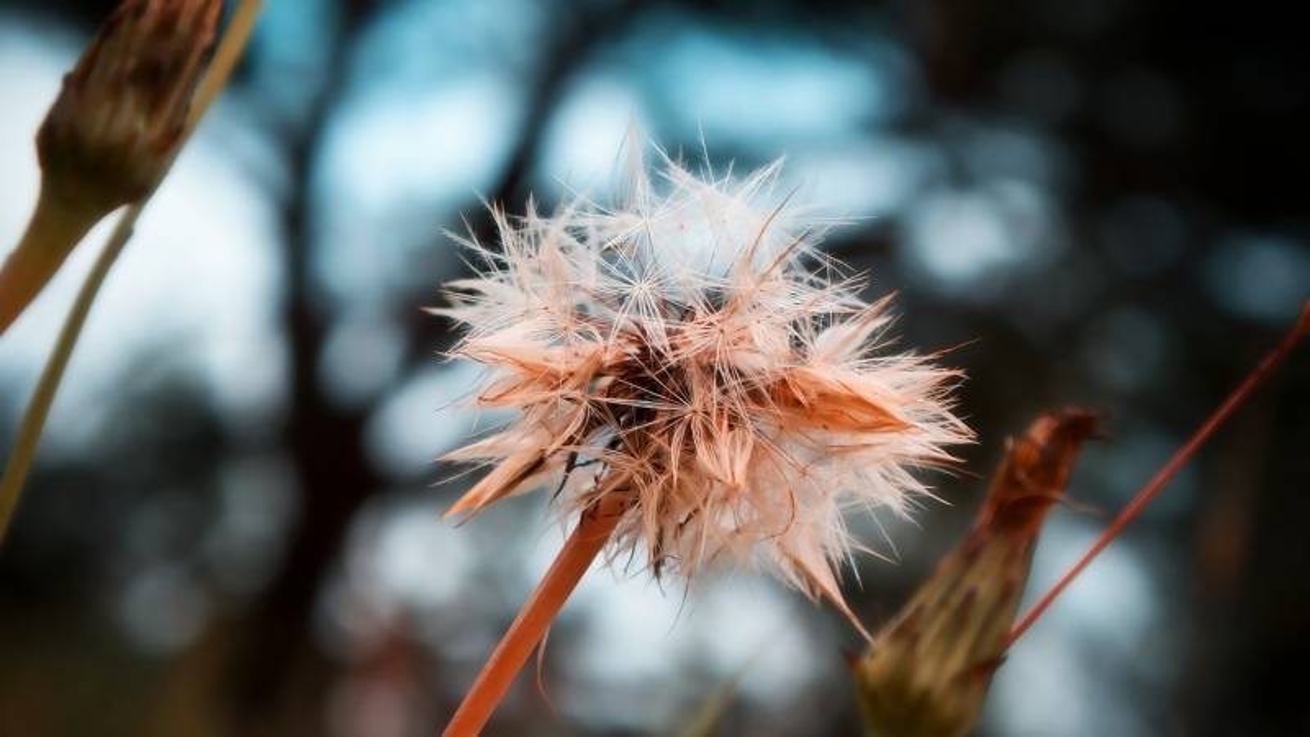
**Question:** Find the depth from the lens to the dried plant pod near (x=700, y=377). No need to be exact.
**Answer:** That's 11 cm.

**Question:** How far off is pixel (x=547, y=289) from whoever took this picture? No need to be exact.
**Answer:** It's about 12 cm away.

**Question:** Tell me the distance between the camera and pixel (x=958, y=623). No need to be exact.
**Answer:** About 11 cm.

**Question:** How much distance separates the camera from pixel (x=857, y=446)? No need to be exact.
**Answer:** Roughly 11 cm from the viewpoint.

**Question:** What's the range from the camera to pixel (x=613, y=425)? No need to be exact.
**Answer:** Around 11 cm.

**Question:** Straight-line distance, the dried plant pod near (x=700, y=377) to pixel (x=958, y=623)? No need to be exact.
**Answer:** Roughly 2 cm.

